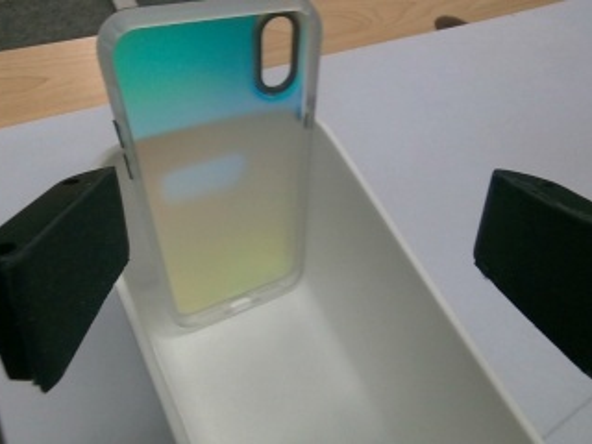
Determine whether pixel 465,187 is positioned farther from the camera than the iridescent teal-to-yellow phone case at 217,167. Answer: Yes.
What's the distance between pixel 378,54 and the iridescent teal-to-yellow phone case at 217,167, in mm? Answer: 252 mm.
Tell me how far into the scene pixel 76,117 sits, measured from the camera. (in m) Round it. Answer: 0.25 m.
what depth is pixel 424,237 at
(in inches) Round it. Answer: 11 in.
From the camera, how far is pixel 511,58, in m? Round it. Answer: 0.40 m.
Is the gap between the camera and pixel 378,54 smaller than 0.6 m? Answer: Yes.
